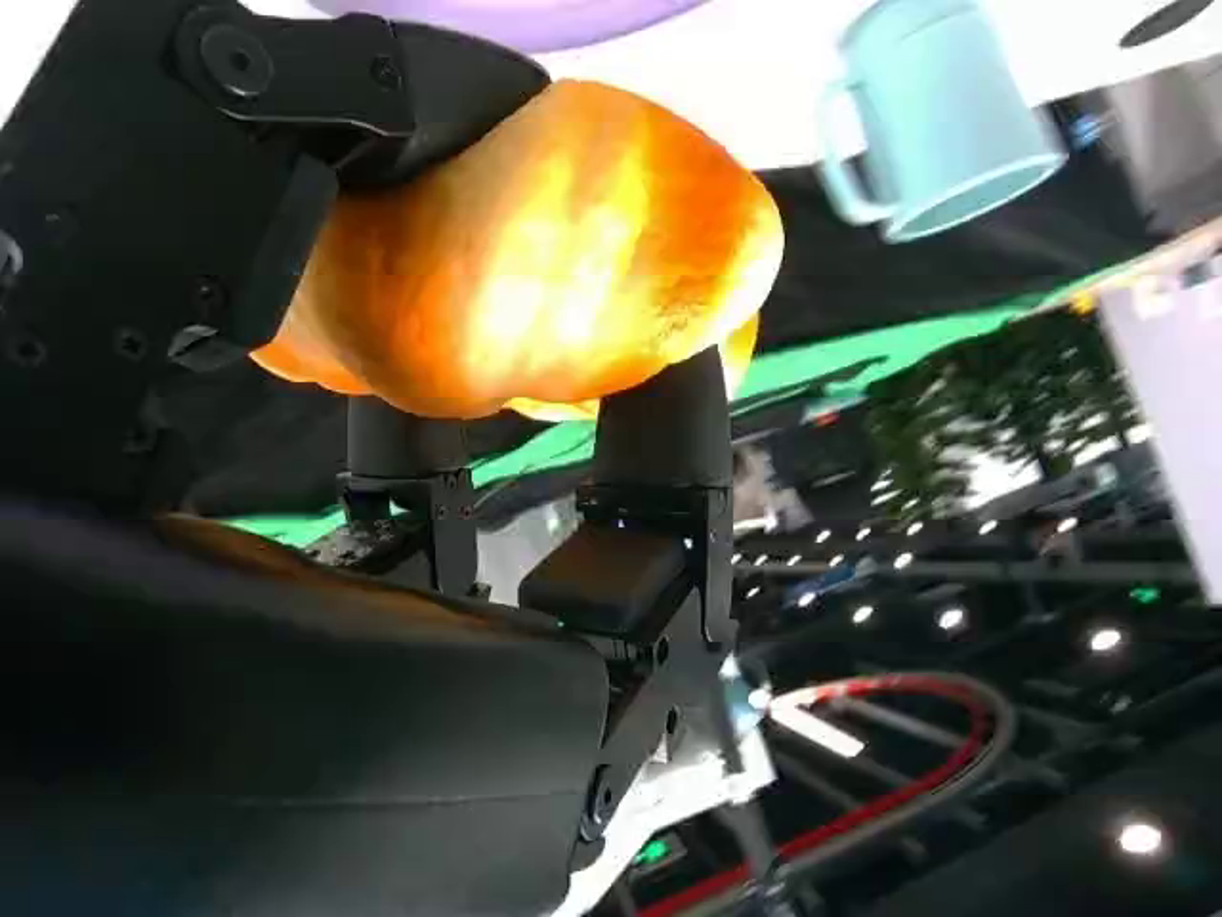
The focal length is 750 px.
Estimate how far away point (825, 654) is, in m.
5.48
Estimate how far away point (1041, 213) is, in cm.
89.5
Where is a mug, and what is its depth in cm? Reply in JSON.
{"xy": [936, 115], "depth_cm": 32.2}
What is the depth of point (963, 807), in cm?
421.2
